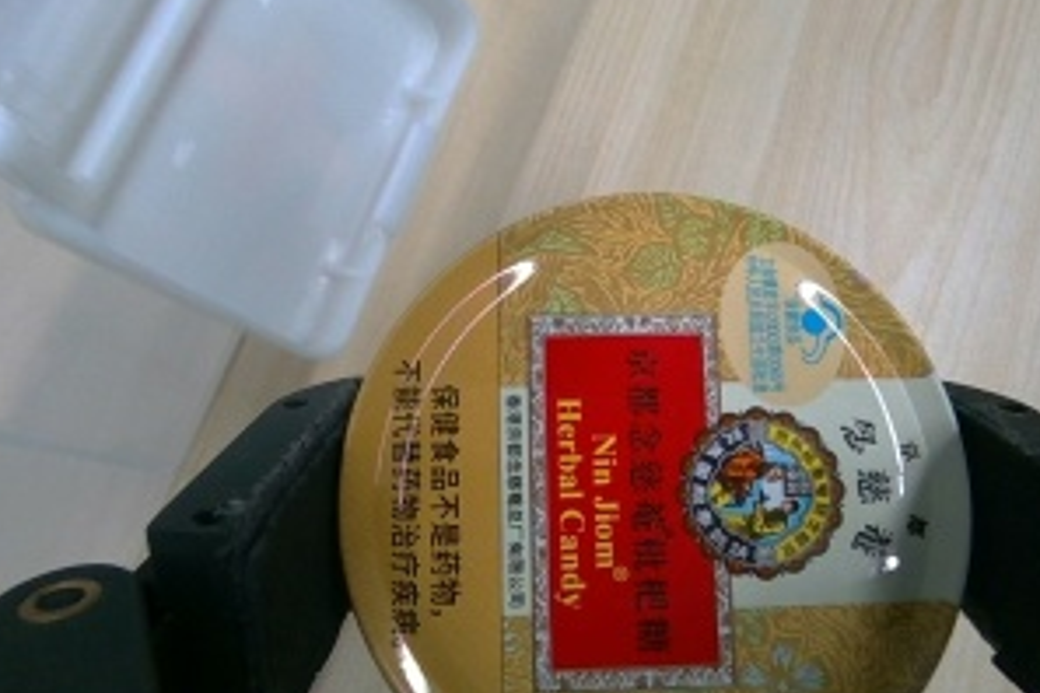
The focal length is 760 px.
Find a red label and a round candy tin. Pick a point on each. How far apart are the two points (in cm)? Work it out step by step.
Red label: at (632, 582), depth ~ 7.8 cm
Round candy tin: at (660, 509), depth ~ 7.9 cm
Difference across the image ~ 0.8 cm
Depth difference = 7.9 - 7.8 = 0.1 cm
Distance = sqrt(difference across the image**2 + depth difference**2) = sqrt(0.8**2 + 0.1**2) = 0.8 cm
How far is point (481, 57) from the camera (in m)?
0.20
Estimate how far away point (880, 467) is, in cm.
8.0
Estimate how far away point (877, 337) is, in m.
0.08
